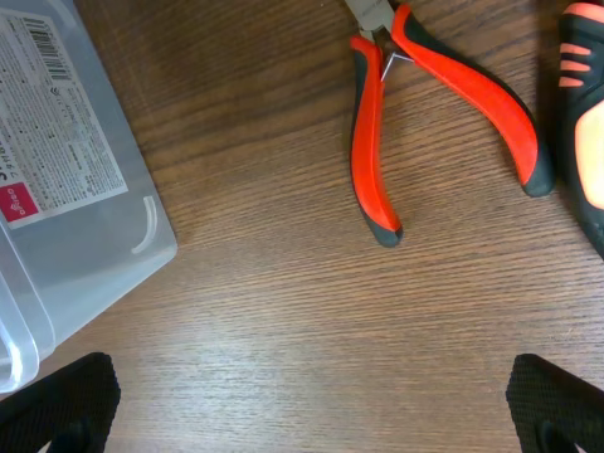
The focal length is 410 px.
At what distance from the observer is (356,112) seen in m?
0.157

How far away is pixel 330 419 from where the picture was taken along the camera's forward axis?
23.0cm

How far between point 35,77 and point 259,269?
0.129 metres

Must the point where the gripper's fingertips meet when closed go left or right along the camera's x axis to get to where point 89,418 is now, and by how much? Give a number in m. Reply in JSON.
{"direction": "left", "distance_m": 0.046}

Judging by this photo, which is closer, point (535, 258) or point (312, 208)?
point (535, 258)

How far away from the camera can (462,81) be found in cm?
13.9

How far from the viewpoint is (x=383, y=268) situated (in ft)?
0.614

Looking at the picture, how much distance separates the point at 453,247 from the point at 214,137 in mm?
121

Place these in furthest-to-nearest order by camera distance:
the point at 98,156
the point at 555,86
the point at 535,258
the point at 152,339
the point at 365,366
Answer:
the point at 152,339, the point at 365,366, the point at 98,156, the point at 535,258, the point at 555,86

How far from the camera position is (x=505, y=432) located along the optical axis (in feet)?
0.626

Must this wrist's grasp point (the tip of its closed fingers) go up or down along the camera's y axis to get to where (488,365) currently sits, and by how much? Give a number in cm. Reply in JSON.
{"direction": "down", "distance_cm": 2.9}

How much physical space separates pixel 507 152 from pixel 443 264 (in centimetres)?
5.3

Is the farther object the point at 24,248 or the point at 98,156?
the point at 98,156

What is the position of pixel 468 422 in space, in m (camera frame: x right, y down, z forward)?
(0.082, 0.096, 0.197)

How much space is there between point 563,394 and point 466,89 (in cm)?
10.2

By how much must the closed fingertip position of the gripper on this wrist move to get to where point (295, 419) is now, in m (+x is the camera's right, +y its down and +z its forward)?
(-0.006, 0.080, 0.146)

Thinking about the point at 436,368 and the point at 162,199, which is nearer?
the point at 436,368

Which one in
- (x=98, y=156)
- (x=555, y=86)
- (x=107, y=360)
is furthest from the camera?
(x=98, y=156)

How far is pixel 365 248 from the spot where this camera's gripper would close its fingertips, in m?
0.099

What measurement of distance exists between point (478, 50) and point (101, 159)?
163mm

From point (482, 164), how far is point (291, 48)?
9.1 centimetres

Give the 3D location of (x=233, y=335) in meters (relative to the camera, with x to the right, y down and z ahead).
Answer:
(-0.039, 0.063, 0.237)

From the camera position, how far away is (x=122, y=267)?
186 millimetres

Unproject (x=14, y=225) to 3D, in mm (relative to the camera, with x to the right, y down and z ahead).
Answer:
(-100, 0, 143)

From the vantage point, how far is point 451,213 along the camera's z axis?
16.7cm

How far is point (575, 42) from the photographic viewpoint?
121mm

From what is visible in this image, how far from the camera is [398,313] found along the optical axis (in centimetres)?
19.2
